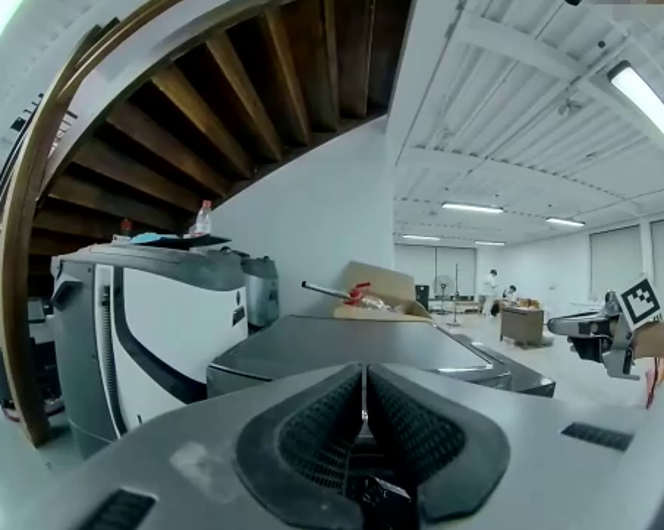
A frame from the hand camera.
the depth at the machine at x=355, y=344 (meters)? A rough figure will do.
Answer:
0.55 meters
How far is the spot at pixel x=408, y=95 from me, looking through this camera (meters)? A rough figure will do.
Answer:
1.30 meters
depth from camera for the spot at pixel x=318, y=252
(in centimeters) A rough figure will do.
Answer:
180 centimeters
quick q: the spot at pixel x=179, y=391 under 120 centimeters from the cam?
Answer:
yes
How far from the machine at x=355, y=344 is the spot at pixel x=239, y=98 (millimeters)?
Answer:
1281 millimeters
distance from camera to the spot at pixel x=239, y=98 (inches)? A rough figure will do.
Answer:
38 inches
